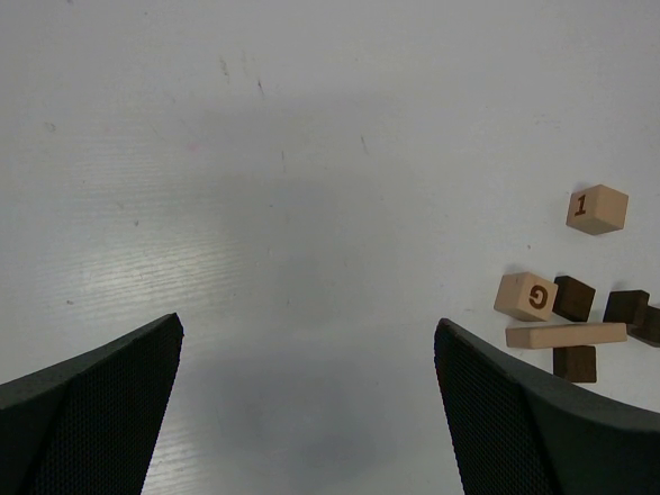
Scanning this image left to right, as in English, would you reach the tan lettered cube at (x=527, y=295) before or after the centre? after
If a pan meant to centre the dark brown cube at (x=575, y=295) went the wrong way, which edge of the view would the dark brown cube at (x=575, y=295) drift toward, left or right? right
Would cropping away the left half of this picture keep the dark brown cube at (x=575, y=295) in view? yes
